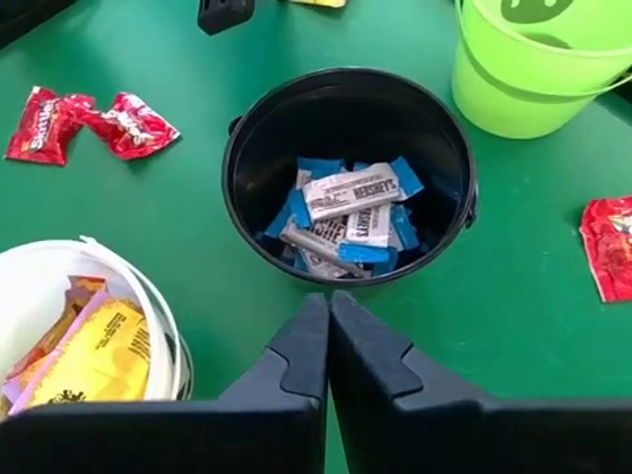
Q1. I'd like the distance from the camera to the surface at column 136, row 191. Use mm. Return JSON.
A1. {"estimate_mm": 384}

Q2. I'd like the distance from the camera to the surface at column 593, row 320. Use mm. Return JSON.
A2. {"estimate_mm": 327}

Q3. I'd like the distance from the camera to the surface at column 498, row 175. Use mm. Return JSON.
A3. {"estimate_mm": 375}

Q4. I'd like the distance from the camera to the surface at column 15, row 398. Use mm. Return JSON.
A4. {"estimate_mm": 234}

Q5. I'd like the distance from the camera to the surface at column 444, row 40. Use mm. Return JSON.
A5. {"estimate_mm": 432}

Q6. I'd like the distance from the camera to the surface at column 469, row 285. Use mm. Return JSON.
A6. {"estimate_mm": 341}

